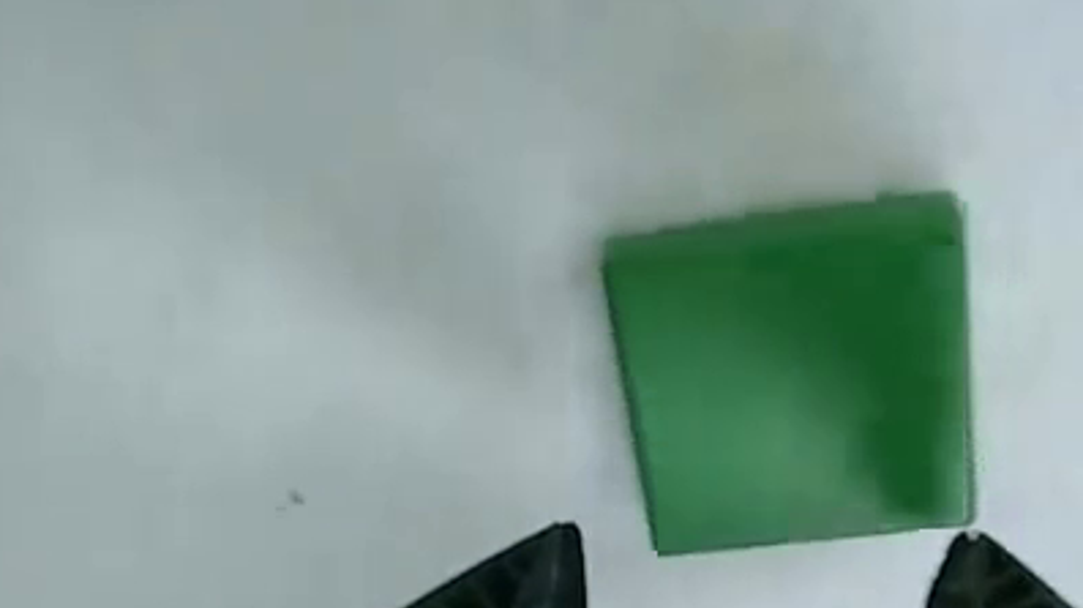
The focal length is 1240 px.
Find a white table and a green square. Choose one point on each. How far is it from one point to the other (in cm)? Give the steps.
White table: pixel (151, 50), depth ≈ 12.9 cm
Green square: pixel (792, 372), depth ≈ 13.7 cm
Offset in the image plane ≈ 7.6 cm
Depth offset = 13.7 - 12.9 = 0.8 cm
Straight-line distance = √(offset in the image plane² + depth offset²) = √(7.6² + 0.8²) = 7.6 cm
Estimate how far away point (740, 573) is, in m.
0.157
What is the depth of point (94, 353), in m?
0.143
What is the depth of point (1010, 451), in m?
0.151
